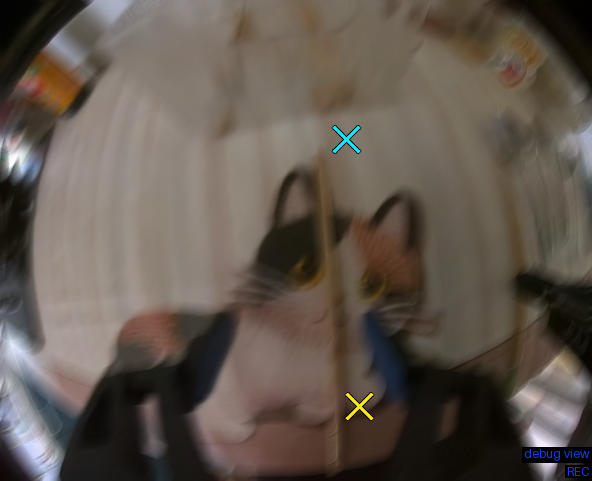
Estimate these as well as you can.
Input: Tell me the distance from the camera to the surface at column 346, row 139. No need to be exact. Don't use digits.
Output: Five inches.
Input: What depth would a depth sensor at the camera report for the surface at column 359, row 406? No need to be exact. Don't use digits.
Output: Four inches.
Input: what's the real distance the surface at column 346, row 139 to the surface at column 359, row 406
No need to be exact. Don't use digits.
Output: Seven inches.
